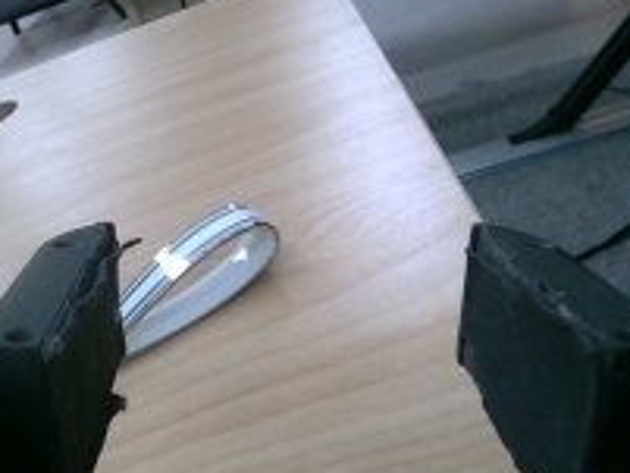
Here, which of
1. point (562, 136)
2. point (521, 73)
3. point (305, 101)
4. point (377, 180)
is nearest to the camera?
point (377, 180)

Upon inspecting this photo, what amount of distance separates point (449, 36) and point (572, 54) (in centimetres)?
37.1

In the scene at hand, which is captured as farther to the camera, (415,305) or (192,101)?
(192,101)

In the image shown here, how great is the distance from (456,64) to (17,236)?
1.595 m

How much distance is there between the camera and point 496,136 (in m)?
1.441

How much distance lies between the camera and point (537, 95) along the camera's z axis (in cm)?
152.2

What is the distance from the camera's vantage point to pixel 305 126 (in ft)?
0.952

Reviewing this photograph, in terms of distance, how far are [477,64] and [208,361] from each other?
164.2 cm

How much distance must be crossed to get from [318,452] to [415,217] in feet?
0.289

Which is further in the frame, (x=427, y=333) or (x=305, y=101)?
(x=305, y=101)

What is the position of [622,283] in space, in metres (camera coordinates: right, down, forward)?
(0.445, 0.069, 1.053)

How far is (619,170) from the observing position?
4.190 feet

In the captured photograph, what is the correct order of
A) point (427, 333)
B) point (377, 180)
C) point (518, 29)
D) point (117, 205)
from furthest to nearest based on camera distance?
point (518, 29) > point (117, 205) > point (377, 180) > point (427, 333)

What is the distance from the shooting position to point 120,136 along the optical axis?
342 millimetres

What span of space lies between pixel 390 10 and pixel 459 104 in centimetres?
71.5

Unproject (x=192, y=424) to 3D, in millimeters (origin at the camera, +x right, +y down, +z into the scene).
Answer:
(-32, 49, 175)

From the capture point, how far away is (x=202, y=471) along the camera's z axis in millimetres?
162

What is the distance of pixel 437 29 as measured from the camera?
1947mm

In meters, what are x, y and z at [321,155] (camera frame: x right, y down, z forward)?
(0.002, -0.032, 0.267)

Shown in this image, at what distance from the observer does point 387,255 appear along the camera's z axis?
20.8 centimetres

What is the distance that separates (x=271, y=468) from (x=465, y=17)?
1966 mm

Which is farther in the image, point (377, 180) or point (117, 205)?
point (117, 205)

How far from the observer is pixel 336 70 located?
0.328m
